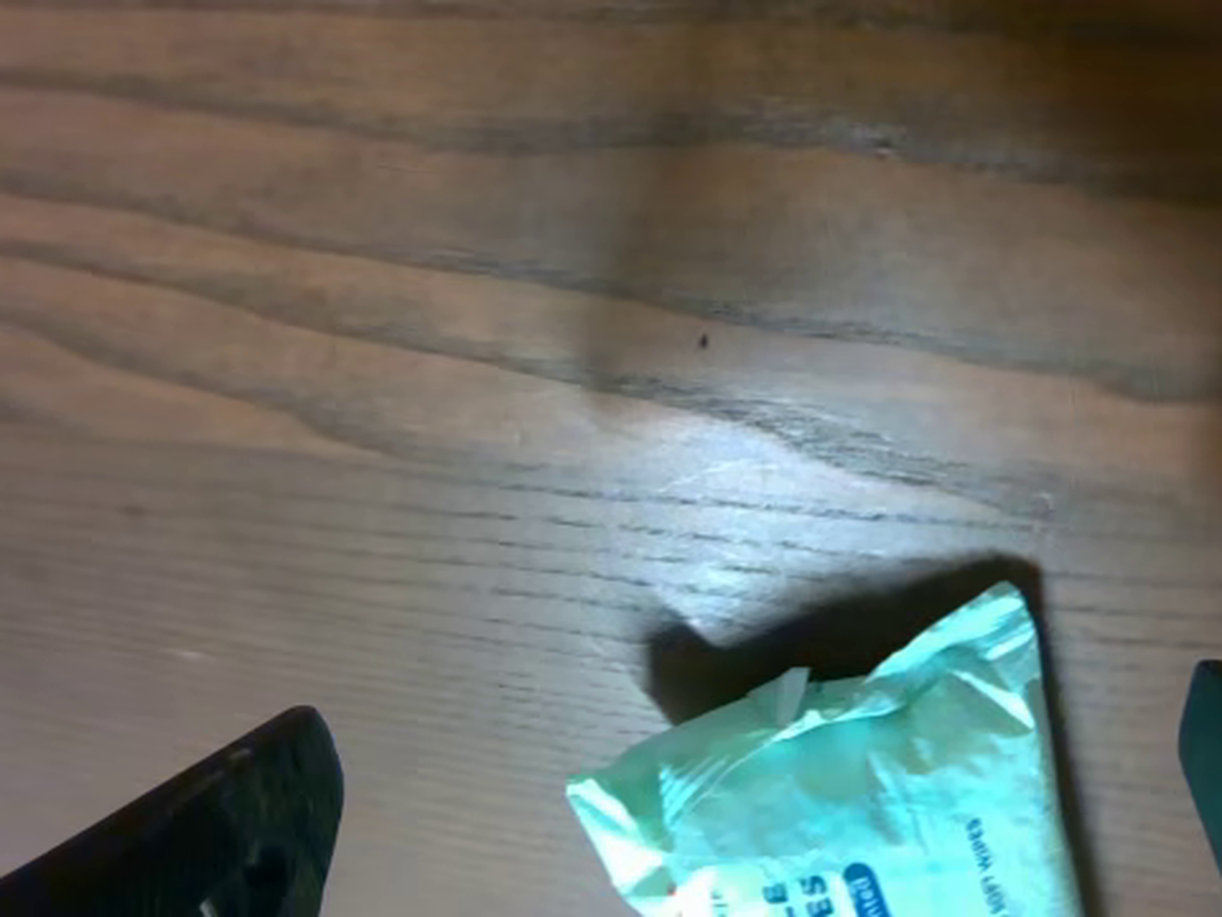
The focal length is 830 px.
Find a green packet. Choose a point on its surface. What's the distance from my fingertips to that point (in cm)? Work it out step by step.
Where the fingertips would meet: at (733, 757), depth ≈ 9.5 cm
Green packet: at (849, 798), depth ≈ 12.1 cm
Ahead = object depth - fingertip depth = 12.1 - 9.5 = 2.6 cm
Right of the fingertips ≈ 1.7 cm
Down from the fingertips ≈ 1.6 cm
Straight-line distance = √(ahead² + right² + down²) = √(2.6² + 1.7² + 1.6²) = 3.5 cm
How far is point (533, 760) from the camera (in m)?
0.168
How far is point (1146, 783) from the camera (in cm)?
13.8
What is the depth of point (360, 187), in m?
0.123
